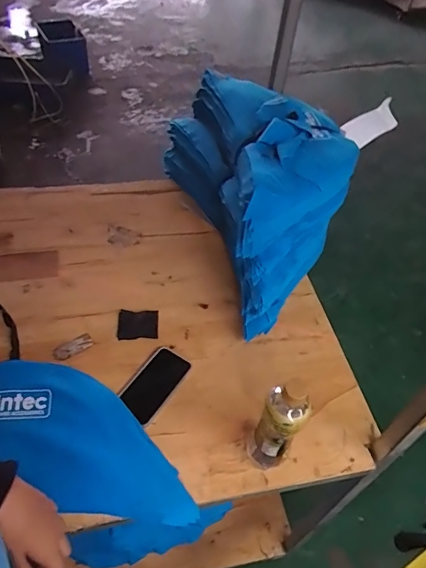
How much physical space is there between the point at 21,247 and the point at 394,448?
0.810 meters

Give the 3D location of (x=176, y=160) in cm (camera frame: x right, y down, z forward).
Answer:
(-9.3, -31.2, 109.6)

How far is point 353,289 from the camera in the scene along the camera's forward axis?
204.1 centimetres

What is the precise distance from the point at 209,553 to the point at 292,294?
2.530ft

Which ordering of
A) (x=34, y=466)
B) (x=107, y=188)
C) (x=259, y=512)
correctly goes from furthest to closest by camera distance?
(x=259, y=512) > (x=107, y=188) > (x=34, y=466)

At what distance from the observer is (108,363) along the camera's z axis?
2.581 ft

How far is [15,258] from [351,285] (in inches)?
61.26

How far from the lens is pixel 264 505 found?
1.272 meters

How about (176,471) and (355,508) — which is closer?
(176,471)

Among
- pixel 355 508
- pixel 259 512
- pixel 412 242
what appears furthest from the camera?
pixel 412 242

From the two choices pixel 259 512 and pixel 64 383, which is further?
pixel 259 512

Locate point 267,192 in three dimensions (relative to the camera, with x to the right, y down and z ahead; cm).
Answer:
(8.4, -14.1, 66.9)

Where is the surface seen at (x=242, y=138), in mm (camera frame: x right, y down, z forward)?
(57, -286, 855)

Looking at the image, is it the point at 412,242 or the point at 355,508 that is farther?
the point at 412,242

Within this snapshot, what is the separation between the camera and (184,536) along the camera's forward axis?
3.283 feet

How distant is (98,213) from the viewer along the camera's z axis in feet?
3.437

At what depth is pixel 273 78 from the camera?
0.980m

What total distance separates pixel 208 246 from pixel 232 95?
338mm

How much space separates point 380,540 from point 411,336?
89.7cm

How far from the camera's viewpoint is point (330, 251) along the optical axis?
2.123 metres

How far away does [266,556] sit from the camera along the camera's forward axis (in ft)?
3.907

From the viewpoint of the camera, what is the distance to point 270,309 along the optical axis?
0.786 meters

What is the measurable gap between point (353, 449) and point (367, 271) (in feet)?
4.972
